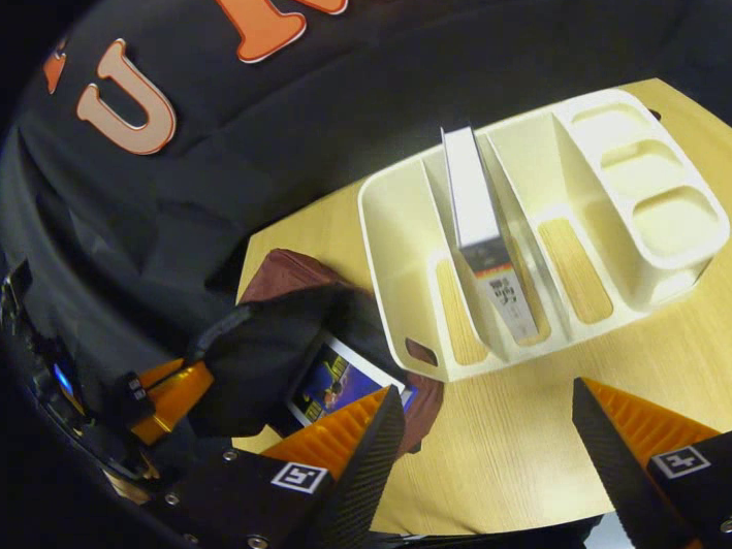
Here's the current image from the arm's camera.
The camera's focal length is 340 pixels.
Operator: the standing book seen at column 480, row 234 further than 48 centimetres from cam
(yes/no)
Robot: no
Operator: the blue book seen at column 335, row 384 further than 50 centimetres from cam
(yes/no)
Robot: no
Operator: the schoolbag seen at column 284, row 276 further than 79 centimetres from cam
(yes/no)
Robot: no
